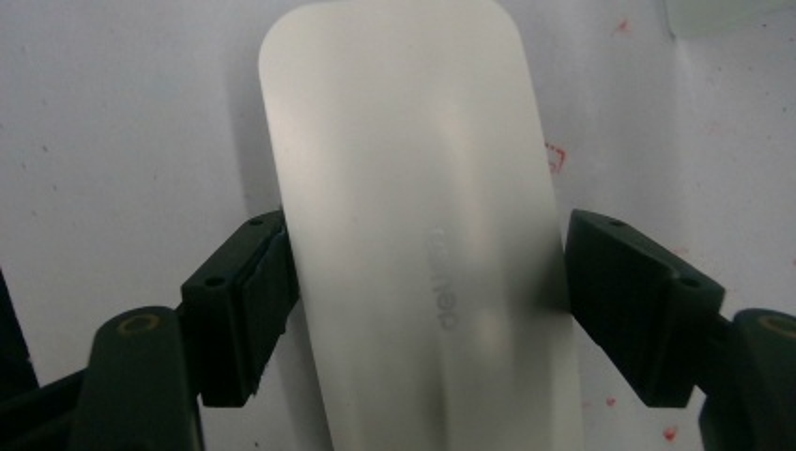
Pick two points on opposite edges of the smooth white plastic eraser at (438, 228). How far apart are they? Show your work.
Physical span ≈ 5.7 cm
Endpoints: (294, 255), (555, 207)
Apparent span = √((555 − 294)² + (255 − 207)²) = 265 px
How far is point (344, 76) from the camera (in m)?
0.096
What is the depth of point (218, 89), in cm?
10.7
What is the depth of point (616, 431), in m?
0.136
